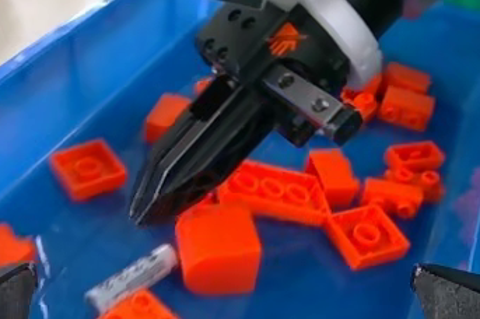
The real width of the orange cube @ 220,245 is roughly 3.5 centimeters.
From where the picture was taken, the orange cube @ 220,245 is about 23.7 centimeters away.
